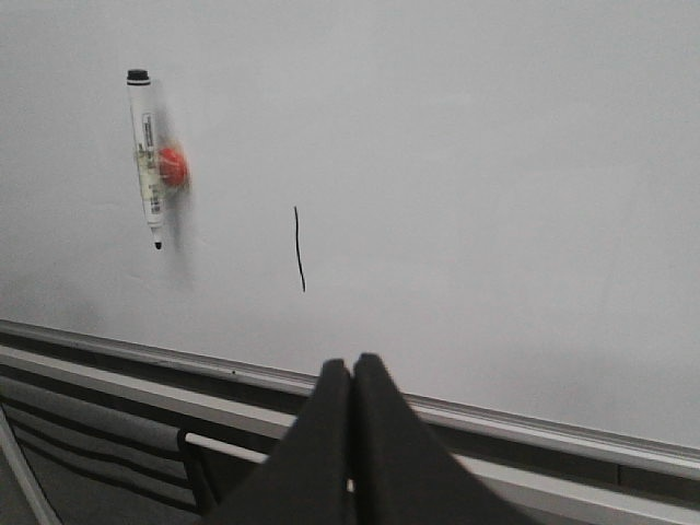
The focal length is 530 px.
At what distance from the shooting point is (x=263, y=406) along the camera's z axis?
0.494m

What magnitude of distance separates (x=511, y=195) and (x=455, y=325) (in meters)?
0.096

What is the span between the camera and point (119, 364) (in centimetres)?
59.4

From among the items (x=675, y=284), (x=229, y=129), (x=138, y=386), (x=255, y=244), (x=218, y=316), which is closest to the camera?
(x=675, y=284)

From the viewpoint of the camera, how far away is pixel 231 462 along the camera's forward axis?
0.565 m

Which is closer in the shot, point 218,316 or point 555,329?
point 555,329

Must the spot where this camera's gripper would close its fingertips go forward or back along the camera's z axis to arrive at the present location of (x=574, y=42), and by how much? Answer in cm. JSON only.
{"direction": "forward", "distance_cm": 14.0}

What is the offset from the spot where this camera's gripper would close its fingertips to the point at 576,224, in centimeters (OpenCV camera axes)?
(11.8, -4.6, 17.1)

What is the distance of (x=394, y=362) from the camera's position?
15.26 inches

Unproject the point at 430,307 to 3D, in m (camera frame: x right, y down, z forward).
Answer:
(0.050, 0.038, 0.354)

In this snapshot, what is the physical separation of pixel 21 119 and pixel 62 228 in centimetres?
10.4

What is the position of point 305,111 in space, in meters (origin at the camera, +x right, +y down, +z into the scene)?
(-0.031, -0.090, 0.343)

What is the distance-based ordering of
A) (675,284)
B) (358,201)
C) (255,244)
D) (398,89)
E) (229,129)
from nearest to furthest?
(675,284), (398,89), (358,201), (229,129), (255,244)

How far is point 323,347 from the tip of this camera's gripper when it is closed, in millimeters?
303

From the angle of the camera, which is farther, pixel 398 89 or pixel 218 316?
pixel 218 316

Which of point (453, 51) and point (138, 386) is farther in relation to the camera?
point (138, 386)

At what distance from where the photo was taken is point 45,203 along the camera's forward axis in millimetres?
523

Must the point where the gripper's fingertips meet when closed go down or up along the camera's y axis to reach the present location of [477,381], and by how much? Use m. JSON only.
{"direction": "down", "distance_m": 0.055}

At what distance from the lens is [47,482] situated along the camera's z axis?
0.826 meters

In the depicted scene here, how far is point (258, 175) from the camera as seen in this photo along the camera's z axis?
381mm

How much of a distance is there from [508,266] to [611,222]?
0.061 metres

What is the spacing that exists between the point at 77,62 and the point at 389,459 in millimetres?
455

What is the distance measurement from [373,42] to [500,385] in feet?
0.745

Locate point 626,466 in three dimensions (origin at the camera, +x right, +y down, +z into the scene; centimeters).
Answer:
(16.9, 13.4, 33.5)

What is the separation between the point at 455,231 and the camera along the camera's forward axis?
1.063ft

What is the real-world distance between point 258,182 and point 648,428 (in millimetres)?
291

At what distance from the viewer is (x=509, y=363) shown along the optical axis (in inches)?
13.42
